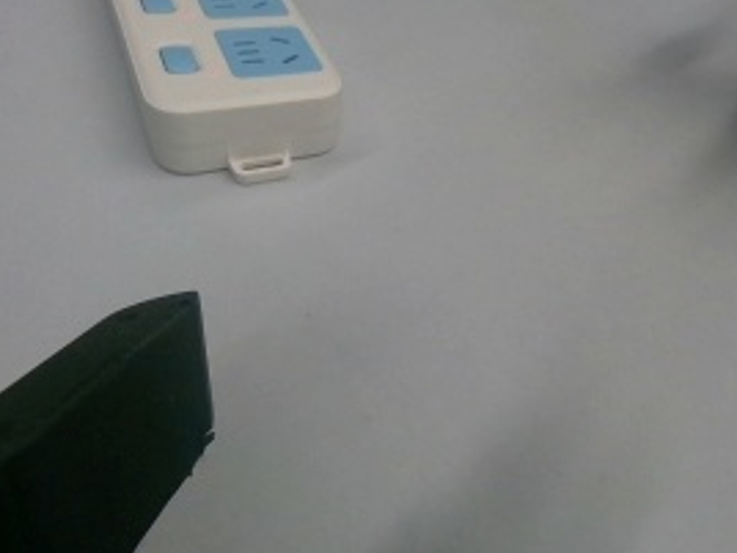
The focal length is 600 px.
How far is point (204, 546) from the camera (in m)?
0.14
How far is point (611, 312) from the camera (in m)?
0.22
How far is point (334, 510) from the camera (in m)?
0.15
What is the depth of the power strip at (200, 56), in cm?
23.7
